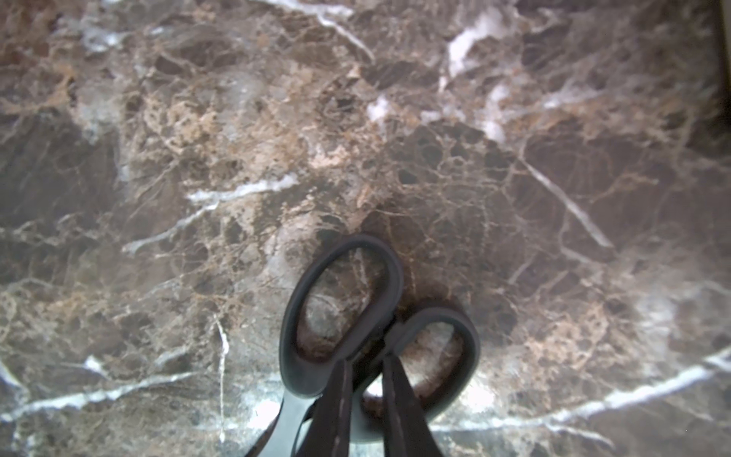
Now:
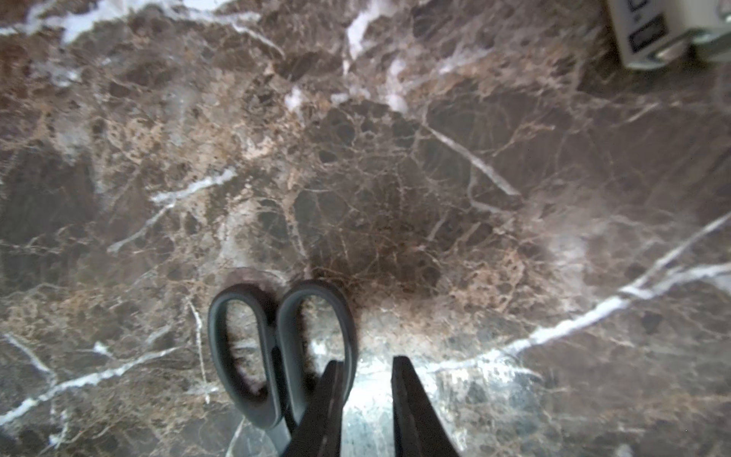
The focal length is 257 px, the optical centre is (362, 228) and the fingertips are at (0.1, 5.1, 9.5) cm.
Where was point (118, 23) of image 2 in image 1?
out of view
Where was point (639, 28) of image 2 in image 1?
out of view
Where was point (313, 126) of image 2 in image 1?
[396, 142]
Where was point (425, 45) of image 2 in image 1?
[533, 75]
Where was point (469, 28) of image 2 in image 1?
[581, 65]
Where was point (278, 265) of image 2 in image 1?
[333, 291]
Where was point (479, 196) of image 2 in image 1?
[570, 243]
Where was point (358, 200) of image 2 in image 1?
[436, 230]
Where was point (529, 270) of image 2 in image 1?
[612, 328]
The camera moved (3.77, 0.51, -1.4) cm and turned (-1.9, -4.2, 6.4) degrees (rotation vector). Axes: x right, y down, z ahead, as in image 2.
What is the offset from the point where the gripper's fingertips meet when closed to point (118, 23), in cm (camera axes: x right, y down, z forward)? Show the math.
In image 1: out of view, so can't triangulate
Depth by eye ≈ 11.7 cm
Right of the camera ≈ -11.2 cm
Down from the camera ≈ -8.8 cm
From the fingertips = (right, down, depth) - fingertips = (-11.2, -8.8, 11.7) - (0.1, 5.1, 9.5) = (-11.3, -13.9, 2.2) cm
Would closing now pinch that exact spot? no
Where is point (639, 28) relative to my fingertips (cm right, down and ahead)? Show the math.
In image 1: out of view, so can't triangulate
Depth by eye ≈ 8.2 cm
Right of the camera ≈ 8.9 cm
Down from the camera ≈ -6.0 cm
From the fingertips = (right, down, depth) - fingertips = (8.9, -6.0, 8.2) - (0.1, 5.1, 9.5) = (8.8, -11.1, -1.3) cm
Would closing now pinch that exact spot? no
